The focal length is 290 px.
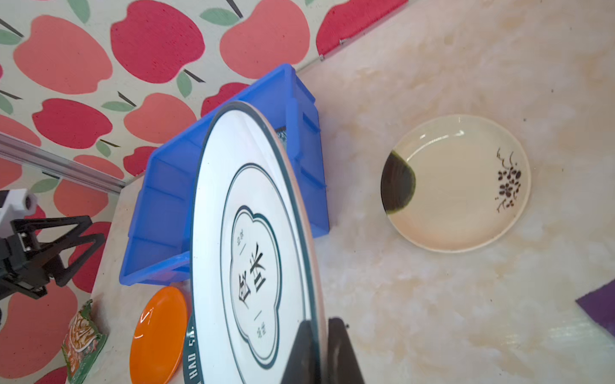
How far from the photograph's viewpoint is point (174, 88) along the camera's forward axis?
2.055 feet

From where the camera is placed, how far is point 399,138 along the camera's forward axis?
37.8cm

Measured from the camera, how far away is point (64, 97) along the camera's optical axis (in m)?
0.638

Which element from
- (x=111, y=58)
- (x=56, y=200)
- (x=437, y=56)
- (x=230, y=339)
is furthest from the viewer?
(x=56, y=200)

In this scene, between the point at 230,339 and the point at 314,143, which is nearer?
the point at 230,339

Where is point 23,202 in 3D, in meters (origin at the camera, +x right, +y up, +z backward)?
(-0.406, -0.011, -0.431)

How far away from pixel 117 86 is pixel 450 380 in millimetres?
742

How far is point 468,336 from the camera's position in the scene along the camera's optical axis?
268mm

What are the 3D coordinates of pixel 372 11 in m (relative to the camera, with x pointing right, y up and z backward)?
(0.119, 0.308, -0.496)

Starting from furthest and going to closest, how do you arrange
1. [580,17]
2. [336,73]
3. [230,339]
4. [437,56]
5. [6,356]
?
1. [6,356]
2. [336,73]
3. [437,56]
4. [580,17]
5. [230,339]

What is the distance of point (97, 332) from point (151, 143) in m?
0.418

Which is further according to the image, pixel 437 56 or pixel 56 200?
pixel 56 200

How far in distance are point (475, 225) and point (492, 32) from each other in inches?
9.42

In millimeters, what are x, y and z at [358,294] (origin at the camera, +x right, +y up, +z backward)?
(62, -111, -344)

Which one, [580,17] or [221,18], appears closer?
[580,17]

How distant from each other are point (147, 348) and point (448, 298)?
0.504m

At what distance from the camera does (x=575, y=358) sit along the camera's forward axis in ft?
0.732

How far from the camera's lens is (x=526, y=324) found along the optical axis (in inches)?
9.69

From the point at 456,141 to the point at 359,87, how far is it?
18.6 centimetres

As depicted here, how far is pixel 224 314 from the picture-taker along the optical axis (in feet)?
0.612

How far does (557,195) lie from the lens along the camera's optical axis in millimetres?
259

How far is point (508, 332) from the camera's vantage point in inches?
9.91

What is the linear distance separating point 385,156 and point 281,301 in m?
0.289
